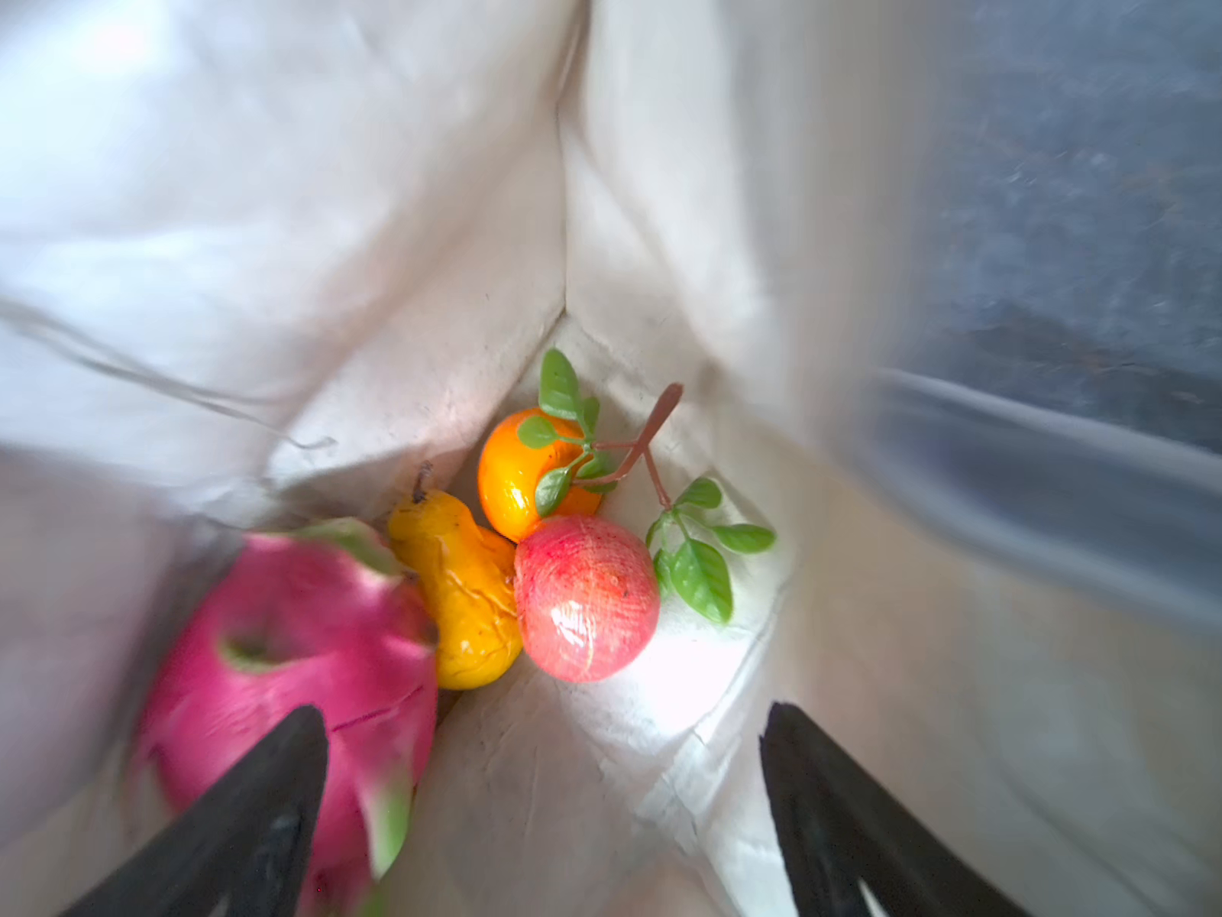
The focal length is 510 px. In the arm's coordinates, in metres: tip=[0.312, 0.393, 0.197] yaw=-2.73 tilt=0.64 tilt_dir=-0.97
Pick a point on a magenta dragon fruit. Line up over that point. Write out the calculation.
Magenta dragon fruit: pixel (314, 628)
Going straight down, the gripper lands at: (571, 634)
Gap right in the image ≈ -0.076 m
Gap up in the image ≈ 0.007 m
Image right, in the arm's axes = (cos(yaw), sin(yaw)) = (cos(-2.73), sin(-2.73)) = (-0.916, -0.400)
Image up, in the arm's axes = (-sin(yaw), cos(yaw)) = (0.400, -0.916)
Move = gap right × image right + gap up × image up = -0.076 × (-0.916, -0.400) + 0.007 × (0.400, -0.916) = (0.072, 0.024) m
New position = tip + move = (0.312, 0.393) + (0.072, 0.024) = (0.384, 0.417) m
Distance to move = √(0.072² + 0.024²) = 0.076 m
Lined up before moving (within 0.02 m)? 0.076 ≥ 0.02, so no
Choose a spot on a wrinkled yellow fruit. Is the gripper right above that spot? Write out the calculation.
Wrinkled yellow fruit: pixel (461, 558)
Going straight down, the gripper lands at: (571, 634)
Gap right in the image ≈ -0.047 m
Gap up in the image ≈ 0.024 m
Image right, in the arm's axes = (cos(yaw), sin(yaw)) = (cos(-2.73), sin(-2.73)) = (-0.916, -0.400)
Image up, in the arm's axes = (-sin(yaw), cos(yaw)) = (0.400, -0.916)
Move = gap right × image right + gap up × image up = -0.047 × (-0.916, -0.400) + 0.024 × (0.400, -0.916) = (0.053, -0.003) m
New position = tip + move = (0.312, 0.393) + (0.053, -0.003) = (0.365, 0.390) m
Distance to move = √(0.053² + (-0.003)²) = 0.053 m
Lined up (within 0.02 m)? 0.053 ≥ 0.02, so no
